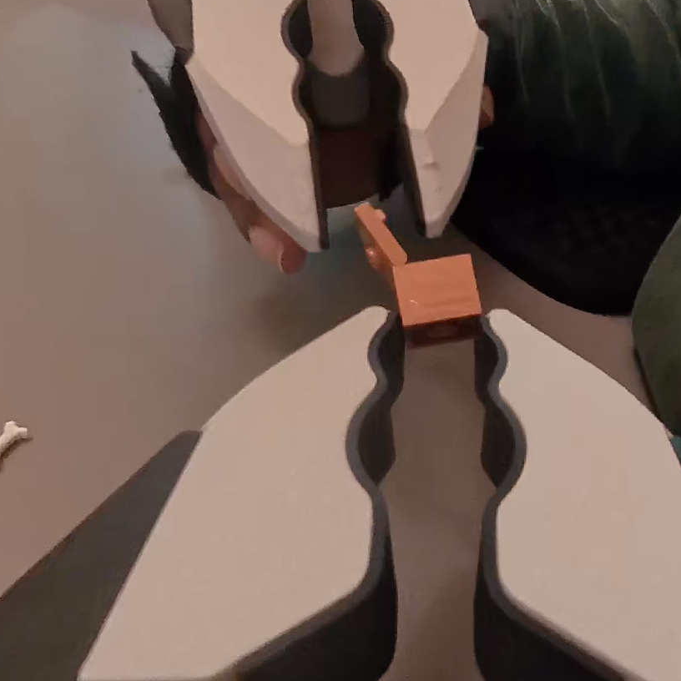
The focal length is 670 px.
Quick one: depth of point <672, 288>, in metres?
0.272 m, roughly.
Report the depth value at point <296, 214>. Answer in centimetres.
Looks like 14.9 cm.
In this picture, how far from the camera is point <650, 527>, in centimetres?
Looks like 7.4 cm.
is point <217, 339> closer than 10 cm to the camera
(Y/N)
N
